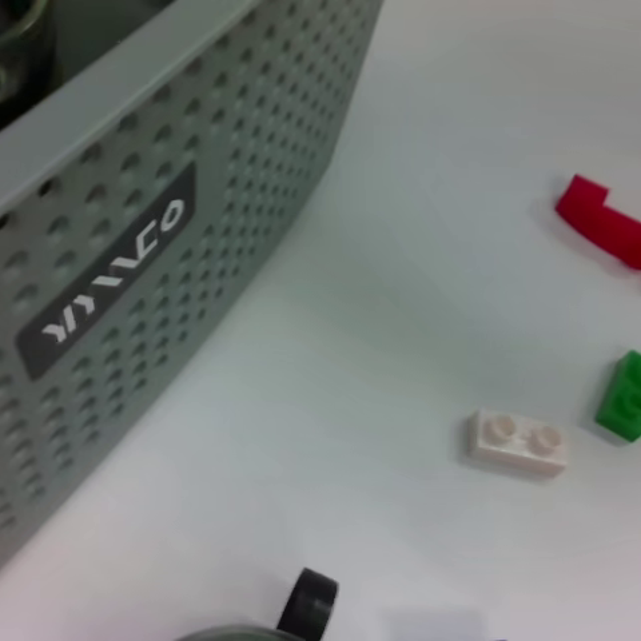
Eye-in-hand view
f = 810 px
Which side of the white block @ <518, 441> would you tap to send it toward the middle of the picture, left or right?
right
Which direction should a lid resting on the green block @ <625, 413> be shifted in the image to cover the white block @ <518, 441> instead, right or left?
left
